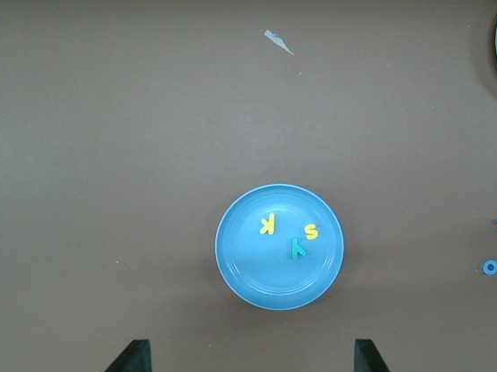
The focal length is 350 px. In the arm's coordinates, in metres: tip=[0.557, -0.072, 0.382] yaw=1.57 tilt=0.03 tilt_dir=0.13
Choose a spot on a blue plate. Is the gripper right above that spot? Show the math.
Blue plate: at (279, 240)
Going straight down, the gripper lands at: (268, 227)
Error right in the picture ~ 0.017 m
Error up in the picture ~ -0.021 m
Picture right, in the arm's axes = (cos(yaw), sin(yaw)) = (cos(1.57), sin(1.57)) = (0.001, 1.000)
Picture up, in the arm's axes = (-sin(yaw), cos(yaw)) = (-1.000, 0.001)
Move = error right * picture right + error up * picture up = 0.017 * (0.001, 1.000) + (-0.021) * (-1.000, 0.001) = (0.021, 0.017) m
New position = tip + move = (0.557, -0.072) + (0.021, 0.017) = (0.578, -0.055) m
Distance to move = sqrt(0.021**2 + 0.017**2) = 0.027 m
Lined up (within 0.02 m)? 0.027 >= 0.02, so no
